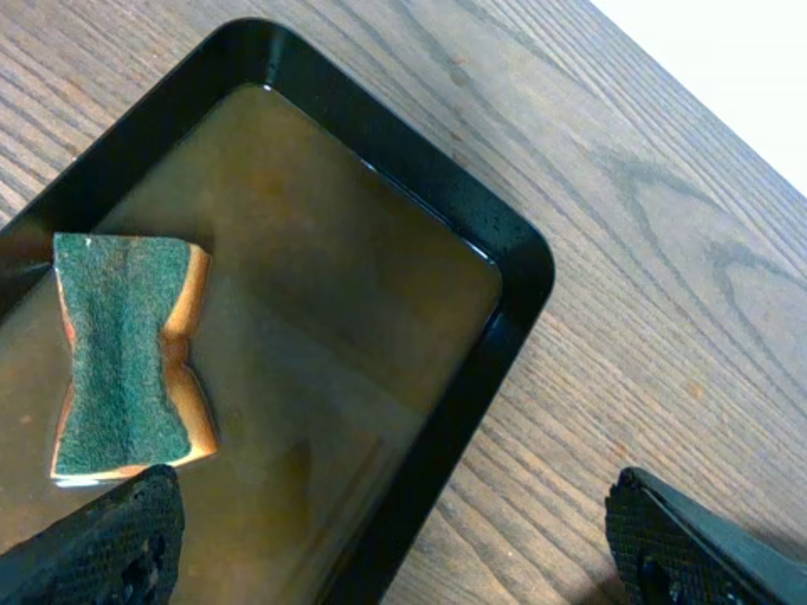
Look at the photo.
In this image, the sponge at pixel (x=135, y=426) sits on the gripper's left.
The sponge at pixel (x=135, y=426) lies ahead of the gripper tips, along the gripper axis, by 8.4 cm.
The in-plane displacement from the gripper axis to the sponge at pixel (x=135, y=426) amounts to 9.2 cm to the left and 5.2 cm down.
